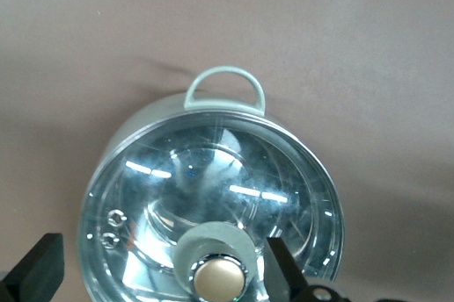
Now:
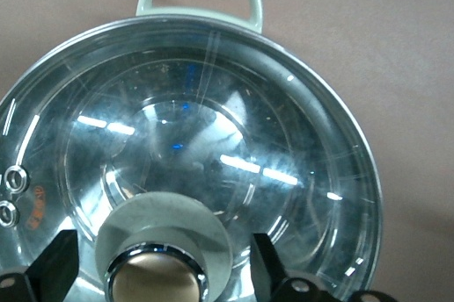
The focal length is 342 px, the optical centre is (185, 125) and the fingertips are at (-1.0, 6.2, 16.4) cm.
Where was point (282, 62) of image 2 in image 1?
[276, 132]
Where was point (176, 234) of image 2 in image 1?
[225, 247]
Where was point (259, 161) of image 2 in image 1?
[258, 187]
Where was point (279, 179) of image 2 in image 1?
[273, 199]
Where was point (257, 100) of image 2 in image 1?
[256, 146]
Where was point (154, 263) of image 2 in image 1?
[216, 265]
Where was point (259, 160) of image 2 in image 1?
[259, 187]
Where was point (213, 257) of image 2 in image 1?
[246, 258]
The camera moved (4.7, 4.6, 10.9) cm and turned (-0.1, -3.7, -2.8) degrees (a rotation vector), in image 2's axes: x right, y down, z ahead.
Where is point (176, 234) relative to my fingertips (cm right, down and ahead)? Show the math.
Match in image 1: (225, 247)
Lens distortion: small
Corrected for the turn = (225, 247) rotated by (0.1, 3.7, 2.8) degrees = (241, 250)
Parallax in x = 241 - 176 = 65 px
Pixels from centre = 241 - 185 = 56 px
Depth = (focal length * move right - pixels from centre * move ahead) / parallax = (342 * 4.7 - 56 * 10.9) / 65 = (1607.4 - 610.4) / 65 = 997 / 65 = 15.3 cm
Right of the camera = (x - centre x) * depth / focal length = (176 - 185) * 15.3 / 342 = -0.4 cm
Down from the camera = (y - centre y) * depth / focal length = (234 - 125) * 15.3 / 342 = 4.9 cm
From the fingertips = (right, down, depth) - fingertips = (-0.4, 4.9, 15.3) - (-1.0, 6.2, 16.4) = (0.6, -1.3, -1.1) cm
If I closed now, would that point be between the fingertips? maybe
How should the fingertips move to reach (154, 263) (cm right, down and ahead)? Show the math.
Match in image 1: (216, 265)
Lens distortion: small
Corrected for the turn = (216, 265) rotated by (0.1, 3.7, 2.8) degrees = (231, 267)
Parallax in x = 231 - 154 = 77 px
Pixels from centre = 231 - 185 = 46 px
Depth = (focal length * move right - pixels from centre * move ahead) / parallax = (342 * 4.7 - 46 * 10.9) / 77 = (1607.4 - 501.4) / 77 = 1106 / 77 = 14.4 cm
Right of the camera = (x - centre x) * depth / focal length = (154 - 185) * 14.4 / 342 = -1.3 cm
Down from the camera = (y - centre y) * depth / focal length = (263 - 125) * 14.4 / 342 = 5.8 cm
From the fingertips = (right, down, depth) - fingertips = (-1.3, 5.8, 14.4) - (-1.0, 6.2, 16.4) = (-0.3, -0.4, -2.0) cm
If I closed now, would that point be between the fingertips? yes
